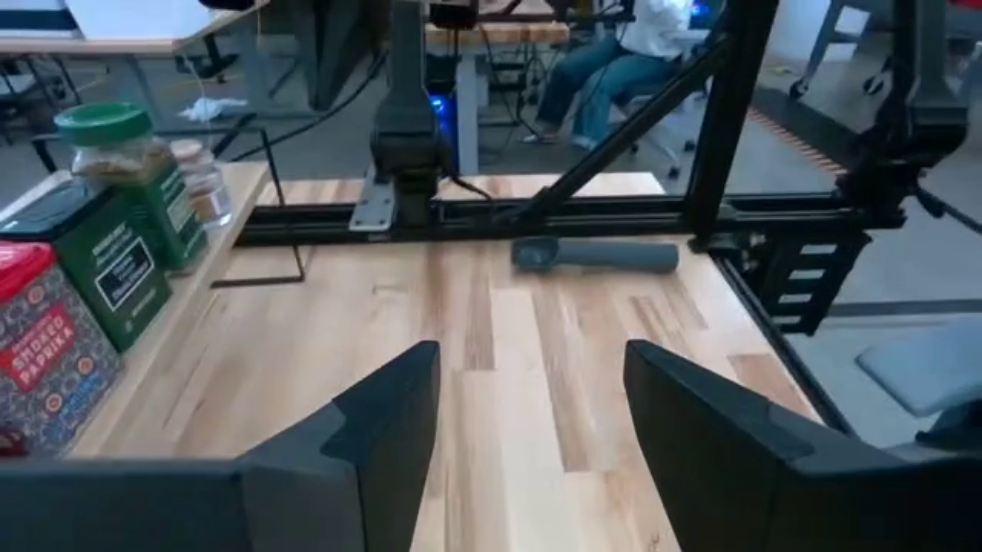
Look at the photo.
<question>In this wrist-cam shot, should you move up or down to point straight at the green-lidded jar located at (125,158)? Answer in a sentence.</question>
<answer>Go up to aim at the green-lidded jar located at (125,158).</answer>
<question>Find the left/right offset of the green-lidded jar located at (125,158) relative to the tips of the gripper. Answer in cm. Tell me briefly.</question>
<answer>About 22.5 cm left.</answer>
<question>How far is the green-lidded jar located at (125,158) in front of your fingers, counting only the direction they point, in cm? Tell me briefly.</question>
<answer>Still 19.4 cm.</answer>
